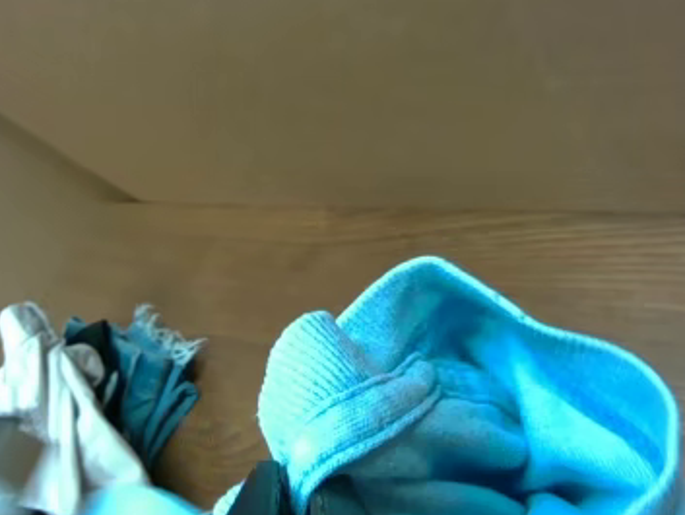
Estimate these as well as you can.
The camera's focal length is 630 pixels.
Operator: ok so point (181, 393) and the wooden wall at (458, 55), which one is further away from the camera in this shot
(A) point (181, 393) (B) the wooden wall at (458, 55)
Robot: A
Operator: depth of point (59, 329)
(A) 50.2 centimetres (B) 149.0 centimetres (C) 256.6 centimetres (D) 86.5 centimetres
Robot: D
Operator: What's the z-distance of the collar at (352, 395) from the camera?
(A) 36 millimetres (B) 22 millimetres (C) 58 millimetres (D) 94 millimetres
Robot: D
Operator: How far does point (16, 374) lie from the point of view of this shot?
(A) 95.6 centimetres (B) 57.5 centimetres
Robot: B
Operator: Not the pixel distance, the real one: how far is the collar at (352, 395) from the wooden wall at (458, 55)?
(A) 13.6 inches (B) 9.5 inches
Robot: A
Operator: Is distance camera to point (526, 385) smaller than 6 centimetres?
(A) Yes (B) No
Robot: B
